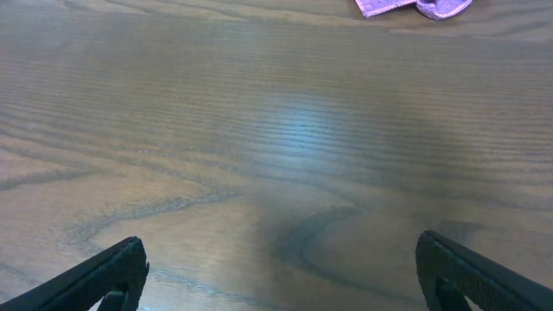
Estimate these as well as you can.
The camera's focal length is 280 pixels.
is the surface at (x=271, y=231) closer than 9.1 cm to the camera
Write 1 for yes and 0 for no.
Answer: 0
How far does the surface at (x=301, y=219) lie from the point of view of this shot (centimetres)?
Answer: 18.7 cm
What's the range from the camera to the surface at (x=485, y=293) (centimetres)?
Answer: 6.5 cm
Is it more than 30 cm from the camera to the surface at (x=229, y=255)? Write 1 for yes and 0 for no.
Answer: 0
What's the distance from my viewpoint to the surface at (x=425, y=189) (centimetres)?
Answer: 19.4 cm
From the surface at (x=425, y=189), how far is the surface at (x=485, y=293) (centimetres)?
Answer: 14.1 cm
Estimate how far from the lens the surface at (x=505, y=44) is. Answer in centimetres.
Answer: 25.6 cm
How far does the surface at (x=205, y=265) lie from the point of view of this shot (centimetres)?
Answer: 17.5 cm
